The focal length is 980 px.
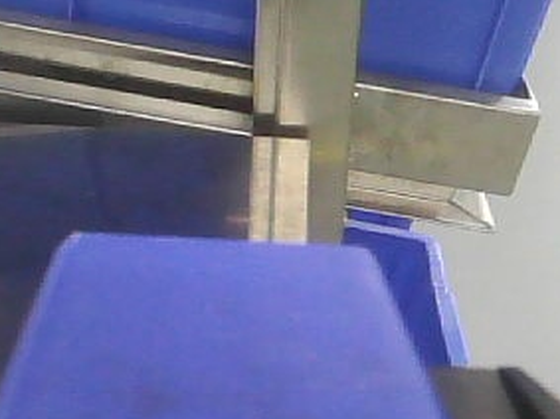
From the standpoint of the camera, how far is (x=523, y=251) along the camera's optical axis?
1794 mm

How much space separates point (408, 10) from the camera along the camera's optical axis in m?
0.660

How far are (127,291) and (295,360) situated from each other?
0.021m

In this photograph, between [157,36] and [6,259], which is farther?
[157,36]

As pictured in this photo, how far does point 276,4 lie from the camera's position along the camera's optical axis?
1.913ft

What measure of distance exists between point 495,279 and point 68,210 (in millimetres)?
1284

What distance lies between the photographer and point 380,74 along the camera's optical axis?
0.681 meters

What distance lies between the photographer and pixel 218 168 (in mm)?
585

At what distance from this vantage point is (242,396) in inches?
3.45

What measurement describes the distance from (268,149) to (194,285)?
50.6 cm

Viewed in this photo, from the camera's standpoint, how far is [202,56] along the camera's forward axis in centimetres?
65.1

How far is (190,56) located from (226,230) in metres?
0.167

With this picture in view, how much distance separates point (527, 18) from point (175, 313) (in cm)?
60.6

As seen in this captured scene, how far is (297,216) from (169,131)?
12.7cm

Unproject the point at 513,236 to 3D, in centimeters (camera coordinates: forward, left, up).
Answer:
(183.4, -42.3, -4.8)

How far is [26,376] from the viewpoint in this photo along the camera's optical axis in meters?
0.090

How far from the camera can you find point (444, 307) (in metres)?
1.163

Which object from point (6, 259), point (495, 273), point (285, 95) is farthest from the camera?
point (495, 273)

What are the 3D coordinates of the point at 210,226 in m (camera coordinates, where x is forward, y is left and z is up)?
(0.533, 0.038, -0.009)

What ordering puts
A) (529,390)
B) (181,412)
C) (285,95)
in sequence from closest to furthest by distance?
(181,412)
(529,390)
(285,95)

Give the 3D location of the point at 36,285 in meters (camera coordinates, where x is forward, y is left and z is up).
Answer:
(0.478, 0.120, -0.038)

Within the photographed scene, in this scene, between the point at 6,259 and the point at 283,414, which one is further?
the point at 6,259
